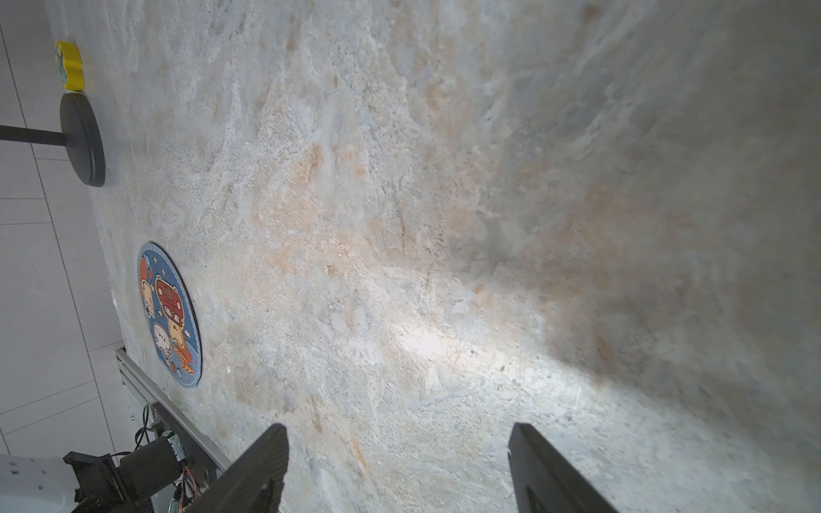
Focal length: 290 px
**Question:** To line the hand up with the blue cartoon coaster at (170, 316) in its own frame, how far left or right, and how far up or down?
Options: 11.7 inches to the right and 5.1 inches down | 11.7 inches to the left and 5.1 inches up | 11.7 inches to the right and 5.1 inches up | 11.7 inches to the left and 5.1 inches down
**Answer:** 11.7 inches to the left and 5.1 inches down

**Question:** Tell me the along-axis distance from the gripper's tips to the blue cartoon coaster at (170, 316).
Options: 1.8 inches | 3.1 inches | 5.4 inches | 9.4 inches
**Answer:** 9.4 inches

